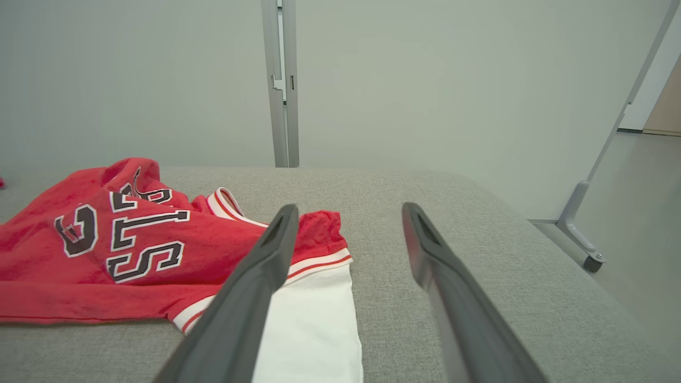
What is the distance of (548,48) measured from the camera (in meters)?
0.66

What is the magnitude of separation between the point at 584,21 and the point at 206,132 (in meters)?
1.05

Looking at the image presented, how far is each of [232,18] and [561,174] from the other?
1066 millimetres

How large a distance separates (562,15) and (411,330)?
84.9 cm

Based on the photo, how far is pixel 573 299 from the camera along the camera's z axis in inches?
10.44

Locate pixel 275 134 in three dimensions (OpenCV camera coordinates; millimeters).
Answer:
(-188, -164, 764)

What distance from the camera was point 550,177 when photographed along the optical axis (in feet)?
2.77

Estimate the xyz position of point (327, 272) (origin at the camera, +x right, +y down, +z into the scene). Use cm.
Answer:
(-1.2, 8.1, 25.9)

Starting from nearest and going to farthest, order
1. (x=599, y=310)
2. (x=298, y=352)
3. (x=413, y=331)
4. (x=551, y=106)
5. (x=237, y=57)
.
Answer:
(x=298, y=352) < (x=413, y=331) < (x=599, y=310) < (x=237, y=57) < (x=551, y=106)

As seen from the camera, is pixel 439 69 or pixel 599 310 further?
pixel 439 69

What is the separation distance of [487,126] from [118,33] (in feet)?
3.33

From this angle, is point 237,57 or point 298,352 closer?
point 298,352

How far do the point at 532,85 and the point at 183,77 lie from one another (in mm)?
942

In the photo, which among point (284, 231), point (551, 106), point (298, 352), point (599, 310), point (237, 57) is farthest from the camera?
point (551, 106)

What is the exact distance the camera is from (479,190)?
484 millimetres

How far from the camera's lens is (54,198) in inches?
12.06

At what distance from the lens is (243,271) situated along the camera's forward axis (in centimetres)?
7.5

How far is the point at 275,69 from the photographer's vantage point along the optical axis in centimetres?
68.5

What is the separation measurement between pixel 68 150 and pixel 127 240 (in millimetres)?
849

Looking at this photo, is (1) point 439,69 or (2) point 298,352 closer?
(2) point 298,352

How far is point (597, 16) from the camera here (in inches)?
24.56

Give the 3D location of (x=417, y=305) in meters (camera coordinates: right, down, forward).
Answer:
(0.072, 0.106, 0.242)

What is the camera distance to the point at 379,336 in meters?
0.22
